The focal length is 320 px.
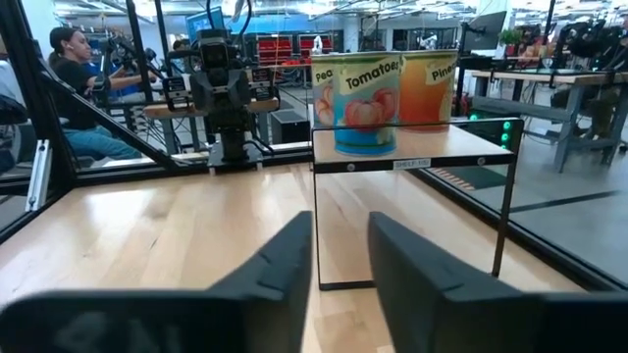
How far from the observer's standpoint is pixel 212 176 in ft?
2.33

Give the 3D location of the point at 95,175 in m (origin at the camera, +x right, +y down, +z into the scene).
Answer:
(-0.481, -0.004, 0.699)

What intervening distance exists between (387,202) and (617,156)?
3680 millimetres

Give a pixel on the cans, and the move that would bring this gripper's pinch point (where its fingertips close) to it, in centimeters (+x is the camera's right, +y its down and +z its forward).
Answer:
(368, 103), offset (4.2, -8.9, 19.6)

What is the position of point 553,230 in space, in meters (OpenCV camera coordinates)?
(1.426, 0.321, 1.868)

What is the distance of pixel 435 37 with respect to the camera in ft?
11.29

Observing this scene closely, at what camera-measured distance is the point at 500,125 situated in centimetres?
31.8

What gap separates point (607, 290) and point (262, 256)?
407 mm

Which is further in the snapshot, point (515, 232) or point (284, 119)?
point (284, 119)

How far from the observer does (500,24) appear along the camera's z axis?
115.77 inches

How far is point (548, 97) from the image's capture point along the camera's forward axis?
10.568ft

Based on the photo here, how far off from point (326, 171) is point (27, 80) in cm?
64.2

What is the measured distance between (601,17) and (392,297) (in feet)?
13.57

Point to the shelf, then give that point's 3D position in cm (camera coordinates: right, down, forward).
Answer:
[412, 148], at (10.5, -3.0, 33.7)

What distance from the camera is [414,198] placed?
0.56 meters

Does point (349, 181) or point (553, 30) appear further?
point (553, 30)

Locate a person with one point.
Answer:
(73, 59)

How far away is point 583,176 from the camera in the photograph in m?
2.58

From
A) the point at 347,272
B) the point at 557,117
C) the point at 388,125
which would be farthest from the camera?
the point at 557,117

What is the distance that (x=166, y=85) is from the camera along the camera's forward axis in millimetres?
547
